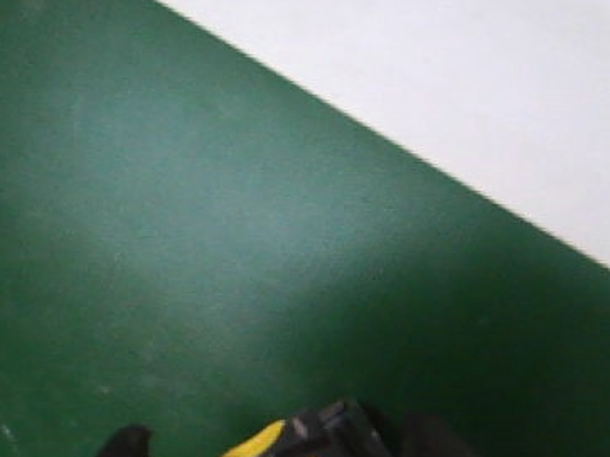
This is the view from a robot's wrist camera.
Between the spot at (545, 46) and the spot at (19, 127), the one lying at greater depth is the spot at (545, 46).
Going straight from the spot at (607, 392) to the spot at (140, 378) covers 93 mm.
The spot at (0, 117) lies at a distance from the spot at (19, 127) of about 5 mm.
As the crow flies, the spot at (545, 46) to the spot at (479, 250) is 98 mm.
